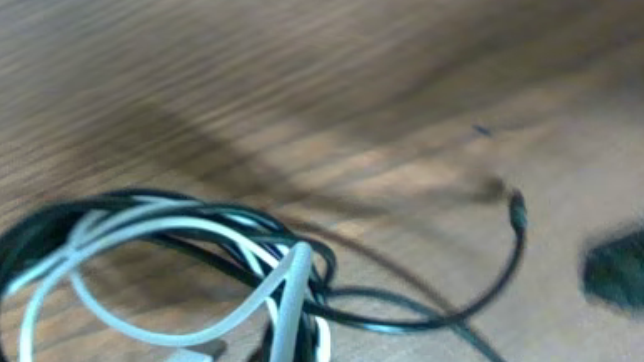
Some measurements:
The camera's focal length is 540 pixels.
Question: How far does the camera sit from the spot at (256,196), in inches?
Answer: Around 10.8 in

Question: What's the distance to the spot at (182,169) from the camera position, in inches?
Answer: Around 10.7 in

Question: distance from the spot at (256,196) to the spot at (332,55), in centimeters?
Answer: Around 8.5 cm

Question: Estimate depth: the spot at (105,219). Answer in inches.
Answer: Around 6.9 in

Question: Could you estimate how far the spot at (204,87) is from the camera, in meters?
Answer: Around 0.283 m

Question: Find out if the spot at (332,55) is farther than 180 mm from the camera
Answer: Yes

